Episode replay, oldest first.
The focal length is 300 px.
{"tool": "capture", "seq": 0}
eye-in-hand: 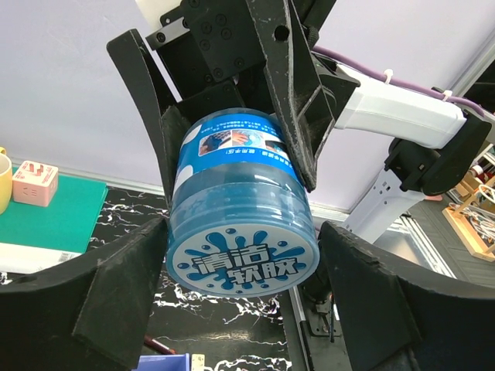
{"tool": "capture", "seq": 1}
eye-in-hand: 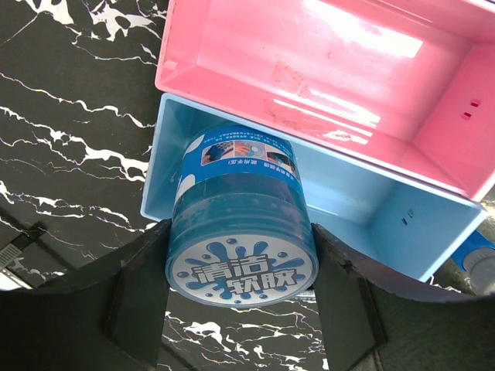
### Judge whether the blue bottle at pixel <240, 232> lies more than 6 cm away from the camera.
yes

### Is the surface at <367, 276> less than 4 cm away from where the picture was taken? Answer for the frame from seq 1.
no

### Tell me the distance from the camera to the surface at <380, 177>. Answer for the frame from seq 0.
The surface at <380, 177> sits about 48.9 cm away.

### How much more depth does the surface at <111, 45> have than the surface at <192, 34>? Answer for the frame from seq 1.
Approximately 3.6 cm.

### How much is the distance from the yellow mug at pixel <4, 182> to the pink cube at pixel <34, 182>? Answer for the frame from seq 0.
They're about 5.2 cm apart.

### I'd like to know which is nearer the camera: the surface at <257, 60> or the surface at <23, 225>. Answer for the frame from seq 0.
The surface at <257, 60> is nearer.

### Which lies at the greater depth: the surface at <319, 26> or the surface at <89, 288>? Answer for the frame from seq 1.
The surface at <319, 26>, by depth.

